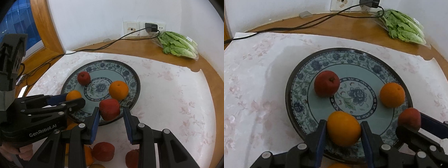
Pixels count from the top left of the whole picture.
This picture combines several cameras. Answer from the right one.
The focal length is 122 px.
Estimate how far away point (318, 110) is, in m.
0.140
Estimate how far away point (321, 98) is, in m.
0.150
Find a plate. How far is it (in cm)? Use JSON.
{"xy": [300, 84], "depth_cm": 14.9}
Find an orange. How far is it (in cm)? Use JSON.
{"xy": [344, 129], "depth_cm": 10.3}
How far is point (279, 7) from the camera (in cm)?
24.3
